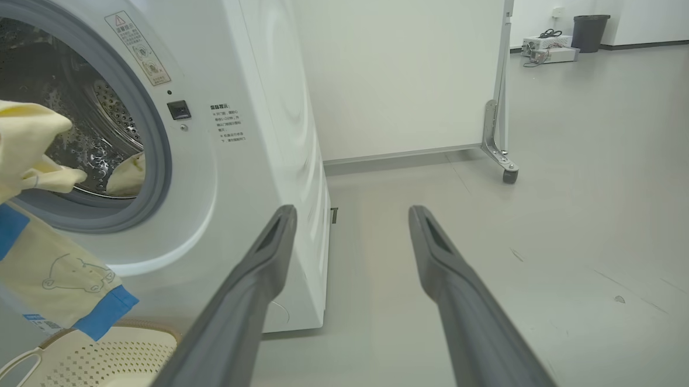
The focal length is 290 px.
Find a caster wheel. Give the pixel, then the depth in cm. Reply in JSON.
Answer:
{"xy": [509, 177], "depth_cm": 96.5}

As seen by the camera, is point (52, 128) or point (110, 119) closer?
point (52, 128)

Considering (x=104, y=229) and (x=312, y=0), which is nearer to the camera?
(x=104, y=229)

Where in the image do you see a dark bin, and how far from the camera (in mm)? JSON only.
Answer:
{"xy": [589, 30], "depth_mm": 3108}

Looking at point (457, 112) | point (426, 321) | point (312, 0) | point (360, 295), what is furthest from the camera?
point (457, 112)

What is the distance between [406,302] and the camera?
0.626 meters

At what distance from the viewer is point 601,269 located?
2.050 ft

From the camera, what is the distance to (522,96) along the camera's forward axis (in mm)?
1876

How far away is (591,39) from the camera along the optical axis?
10.318 feet

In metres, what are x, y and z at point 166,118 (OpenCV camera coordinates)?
(-0.222, -0.094, 0.357)

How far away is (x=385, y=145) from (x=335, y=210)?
12.61 inches

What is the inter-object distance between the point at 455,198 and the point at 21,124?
38.13 inches

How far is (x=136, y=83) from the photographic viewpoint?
0.338 m

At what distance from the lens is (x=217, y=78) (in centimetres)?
32.3

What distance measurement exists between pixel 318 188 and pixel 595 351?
0.650 metres

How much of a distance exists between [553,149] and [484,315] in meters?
1.365

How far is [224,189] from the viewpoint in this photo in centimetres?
38.3

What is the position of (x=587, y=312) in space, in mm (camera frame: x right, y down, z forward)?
(476, 233, 541)

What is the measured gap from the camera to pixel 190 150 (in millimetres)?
375
